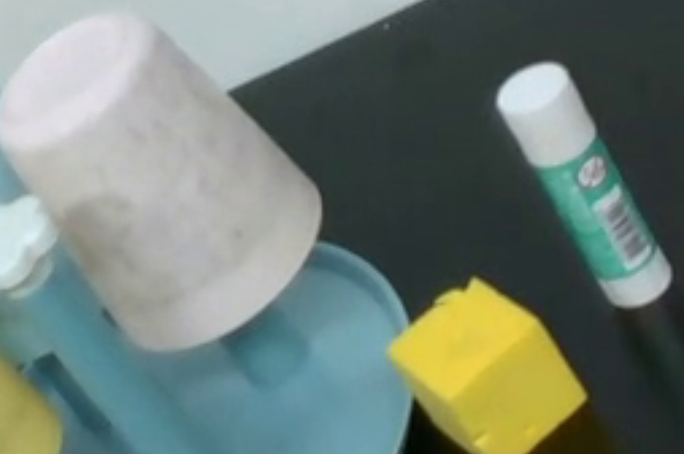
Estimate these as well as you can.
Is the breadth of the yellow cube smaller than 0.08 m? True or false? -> True.
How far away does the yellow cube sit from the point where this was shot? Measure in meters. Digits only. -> 0.393
